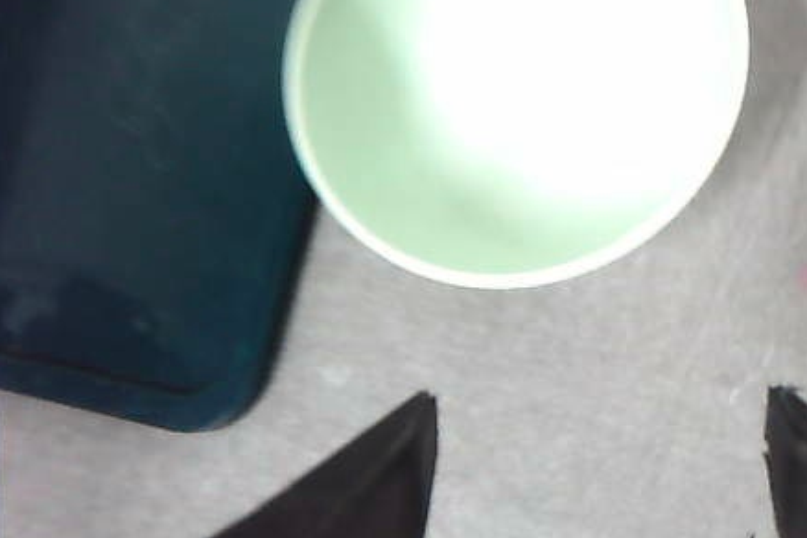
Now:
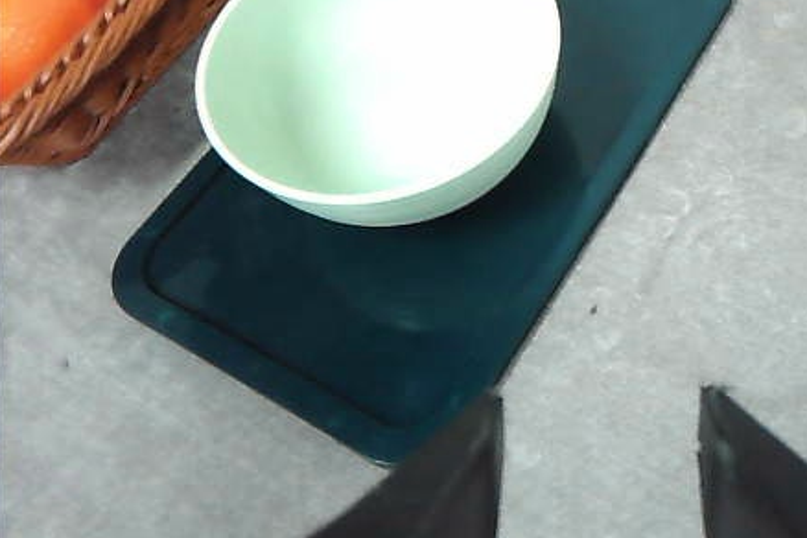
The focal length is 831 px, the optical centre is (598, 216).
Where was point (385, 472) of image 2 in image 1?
[208, 438]
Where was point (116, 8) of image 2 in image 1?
out of view
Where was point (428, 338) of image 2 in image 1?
[203, 295]
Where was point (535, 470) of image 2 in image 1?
[348, 388]
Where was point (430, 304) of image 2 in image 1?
[194, 260]
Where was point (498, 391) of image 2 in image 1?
[291, 323]
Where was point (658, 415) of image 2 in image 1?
[452, 294]
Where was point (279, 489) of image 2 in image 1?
[115, 487]
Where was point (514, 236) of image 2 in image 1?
[256, 159]
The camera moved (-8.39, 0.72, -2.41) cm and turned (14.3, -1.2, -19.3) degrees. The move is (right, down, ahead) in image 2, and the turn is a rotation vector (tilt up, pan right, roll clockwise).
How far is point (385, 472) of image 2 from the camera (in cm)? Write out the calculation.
Same point in image 1: (208, 438)
Lens distortion: small
With the camera's turn undone = (208, 438) rotated by (-14.3, 1.2, 19.3) degrees = (107, 516)
Disparity in x = 107 - 385 = -278 px
Pixels from centre = 107 - 598 = -491 px
Depth = (focal length * move right - pixels from centre * move ahead) / disparity = (831 * (-8.39) - (-491) * (-2.41)) / (-278) = (-6972.09 - 1183.31) / (-278) = -8155.4 / (-278) = 29.3 cm
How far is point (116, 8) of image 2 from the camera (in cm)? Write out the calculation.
Same point in image 1: out of view, so can't triangulate
Depth ≈ 32.3 cm
